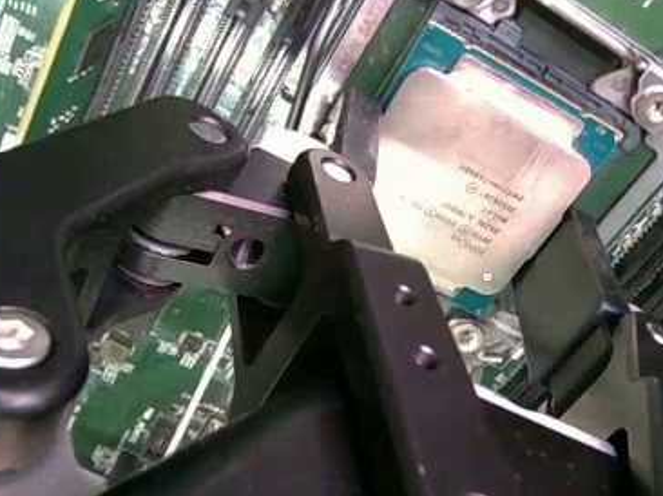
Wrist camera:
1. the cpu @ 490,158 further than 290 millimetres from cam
No
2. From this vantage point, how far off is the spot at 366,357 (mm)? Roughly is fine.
Roughly 78 millimetres from the viewpoint.
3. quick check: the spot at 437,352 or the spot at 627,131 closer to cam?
The spot at 437,352 is closer.
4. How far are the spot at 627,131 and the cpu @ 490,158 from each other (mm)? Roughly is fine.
Around 30 millimetres, point to point.
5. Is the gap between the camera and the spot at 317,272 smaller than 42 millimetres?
No
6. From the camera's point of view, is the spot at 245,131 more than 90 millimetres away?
Yes
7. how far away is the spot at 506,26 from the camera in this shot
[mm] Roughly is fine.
I'd say 138 millimetres.
